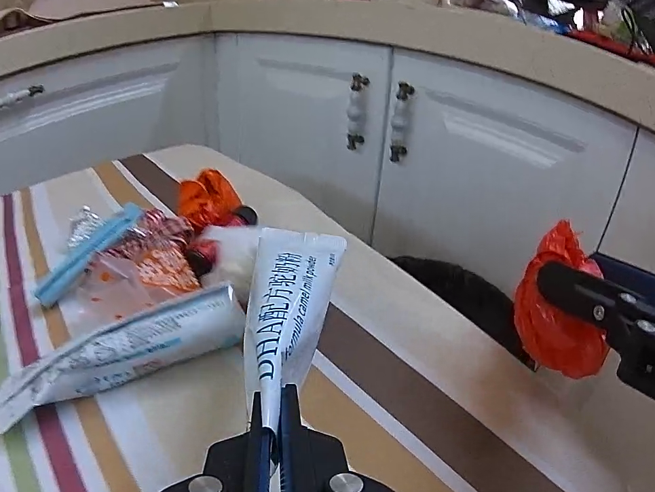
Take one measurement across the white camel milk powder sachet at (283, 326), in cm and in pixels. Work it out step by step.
Actual span ≈ 2.7 cm
Opposite edges: (246, 316), (318, 337)
Apparent span = √((318 - 246)² + (337 - 316)²) = 75 px
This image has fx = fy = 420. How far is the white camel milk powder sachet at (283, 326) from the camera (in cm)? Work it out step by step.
Depth = focal length × actual span / apparent span = 420 × 2.7 / 75 = 15.1 cm
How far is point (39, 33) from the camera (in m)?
0.468
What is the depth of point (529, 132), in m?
0.405
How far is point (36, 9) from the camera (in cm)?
56.4
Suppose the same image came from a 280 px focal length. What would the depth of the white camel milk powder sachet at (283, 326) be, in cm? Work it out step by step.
Depth = focal length × actual span / apparent span = 280 × 2.7 / 75 = 10.1 cm
